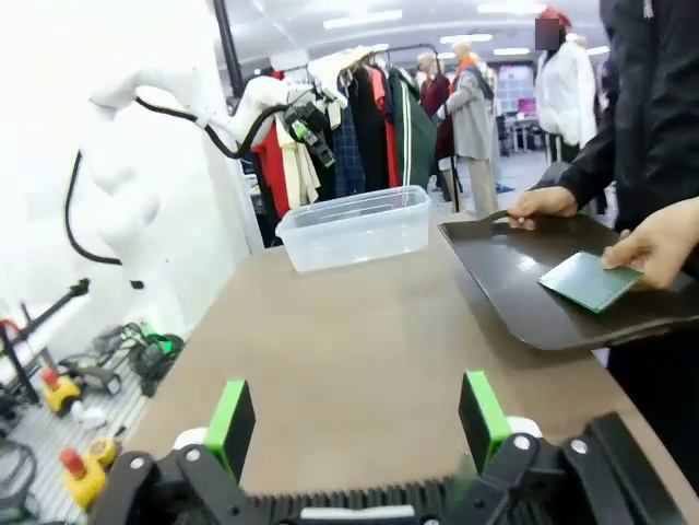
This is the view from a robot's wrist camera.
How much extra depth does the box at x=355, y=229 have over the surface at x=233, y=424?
25.7in.
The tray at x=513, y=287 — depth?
18.3in.
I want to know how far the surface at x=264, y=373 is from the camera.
20.3in.
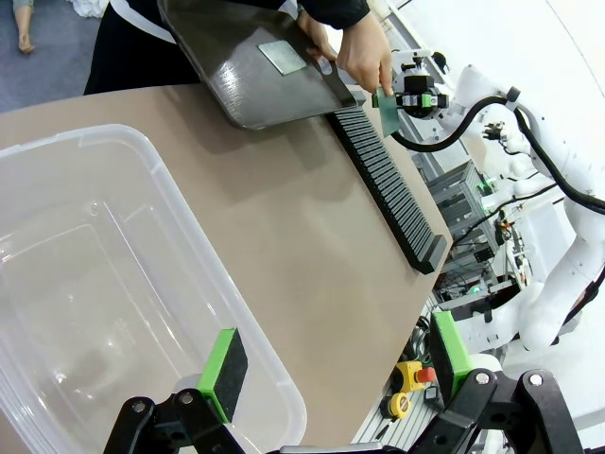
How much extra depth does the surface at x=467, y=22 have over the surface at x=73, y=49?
47.4in.
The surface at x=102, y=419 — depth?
9.6in.
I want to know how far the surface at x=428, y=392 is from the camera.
34.6in.
